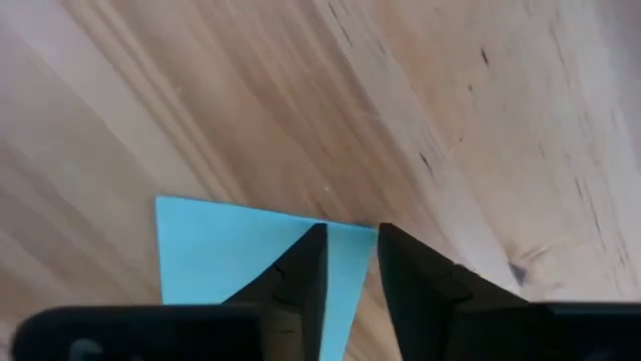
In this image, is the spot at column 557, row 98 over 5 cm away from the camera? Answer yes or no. Yes.
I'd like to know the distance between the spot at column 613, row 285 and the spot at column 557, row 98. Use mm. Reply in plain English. The segment joining the spot at column 613, row 285 and the spot at column 557, row 98 has a length of 80 mm.
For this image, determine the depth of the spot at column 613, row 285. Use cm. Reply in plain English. The distance from the camera to the spot at column 613, row 285 is 12.1 cm.
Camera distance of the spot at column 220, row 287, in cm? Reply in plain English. The estimated depth of the spot at column 220, row 287 from the camera is 13.4 cm.
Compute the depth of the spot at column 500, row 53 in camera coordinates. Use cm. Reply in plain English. Seen from the camera, the spot at column 500, row 53 lies at a depth of 8.8 cm.
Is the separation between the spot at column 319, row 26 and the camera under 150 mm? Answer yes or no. Yes.
